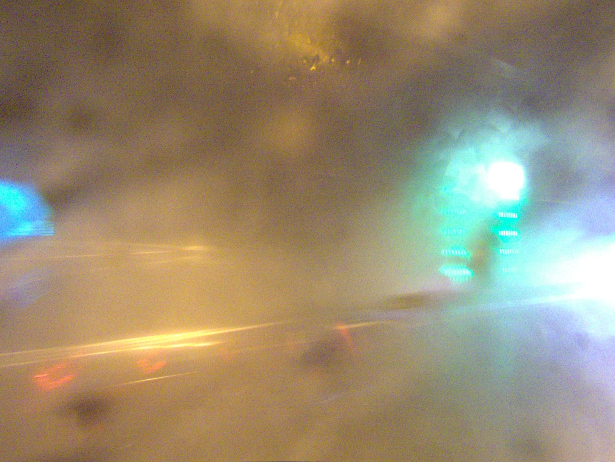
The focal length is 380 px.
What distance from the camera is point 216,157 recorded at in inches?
254

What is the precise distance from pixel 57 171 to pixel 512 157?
11.0m

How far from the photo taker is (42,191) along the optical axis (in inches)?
199

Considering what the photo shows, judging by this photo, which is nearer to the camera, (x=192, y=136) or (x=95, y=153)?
(x=95, y=153)

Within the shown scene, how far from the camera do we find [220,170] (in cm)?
647

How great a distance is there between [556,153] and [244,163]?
10382 millimetres

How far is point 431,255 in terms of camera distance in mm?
9513

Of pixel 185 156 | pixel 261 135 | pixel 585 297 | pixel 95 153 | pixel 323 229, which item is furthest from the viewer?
pixel 585 297

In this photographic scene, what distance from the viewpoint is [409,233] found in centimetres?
903

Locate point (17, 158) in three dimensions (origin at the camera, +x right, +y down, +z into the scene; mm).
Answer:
(-3916, -935, 4927)

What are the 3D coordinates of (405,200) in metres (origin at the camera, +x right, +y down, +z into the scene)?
(2.28, -0.68, 8.99)

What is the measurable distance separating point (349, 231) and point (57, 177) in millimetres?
5304

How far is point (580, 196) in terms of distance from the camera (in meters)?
13.7

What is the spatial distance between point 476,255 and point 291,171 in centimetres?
633

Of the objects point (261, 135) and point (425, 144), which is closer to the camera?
point (261, 135)

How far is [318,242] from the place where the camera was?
7.69 meters

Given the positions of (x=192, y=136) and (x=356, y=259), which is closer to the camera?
(x=192, y=136)

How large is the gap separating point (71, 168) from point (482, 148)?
31.2 ft

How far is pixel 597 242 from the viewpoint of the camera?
14806 mm

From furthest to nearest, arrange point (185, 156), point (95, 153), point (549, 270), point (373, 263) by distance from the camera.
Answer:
1. point (549, 270)
2. point (373, 263)
3. point (185, 156)
4. point (95, 153)

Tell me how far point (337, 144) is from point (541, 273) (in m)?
8.36

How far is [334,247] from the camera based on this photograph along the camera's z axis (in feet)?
25.7

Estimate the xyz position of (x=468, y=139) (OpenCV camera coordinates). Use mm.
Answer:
(4093, -2226, 9866)
